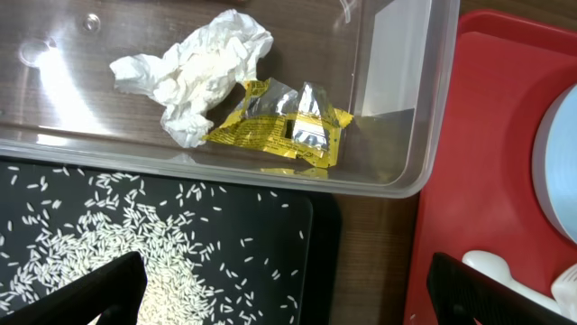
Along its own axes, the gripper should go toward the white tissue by 6.7 cm to the left and 3.6 cm up.
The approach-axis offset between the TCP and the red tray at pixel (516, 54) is 22.9 cm.
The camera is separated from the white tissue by 19.2 cm.
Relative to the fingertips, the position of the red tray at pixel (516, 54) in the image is higher.
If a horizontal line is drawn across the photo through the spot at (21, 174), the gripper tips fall below it.
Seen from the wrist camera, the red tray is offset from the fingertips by 22.1 cm to the right.
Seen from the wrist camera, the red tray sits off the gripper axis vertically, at 4.3 cm up.
